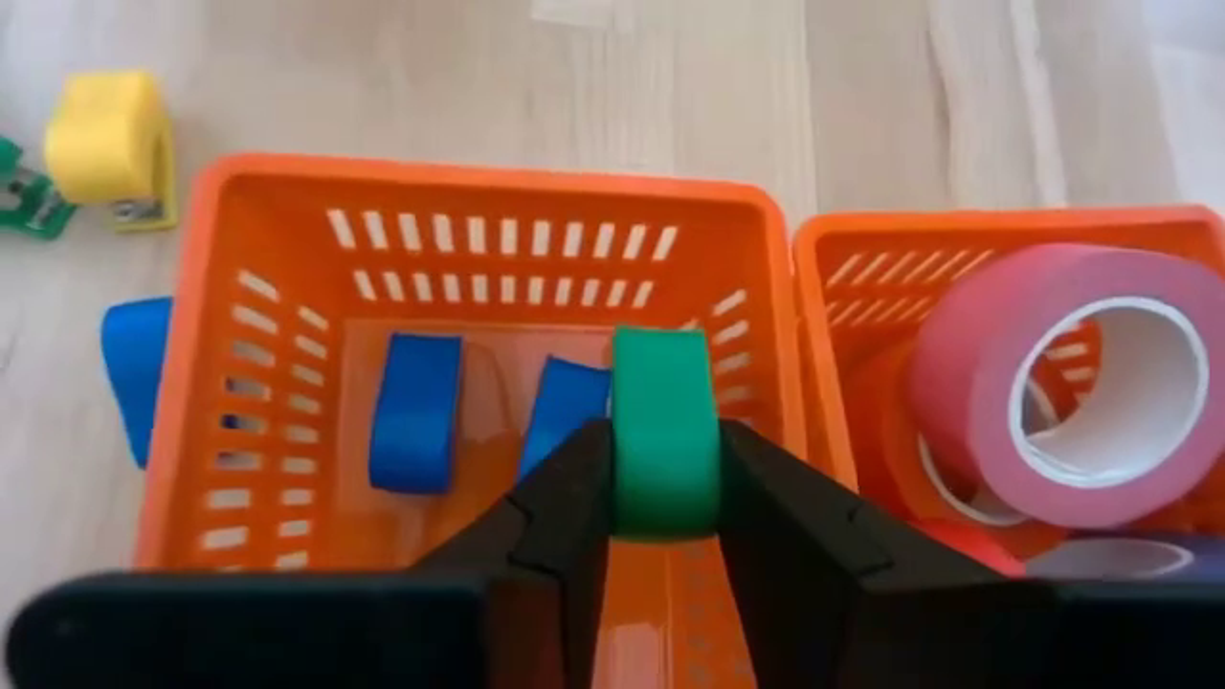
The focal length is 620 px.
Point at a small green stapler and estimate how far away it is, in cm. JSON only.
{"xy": [667, 450], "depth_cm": 10.0}
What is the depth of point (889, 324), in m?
0.176
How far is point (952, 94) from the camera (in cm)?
21.6
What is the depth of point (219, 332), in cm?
11.2
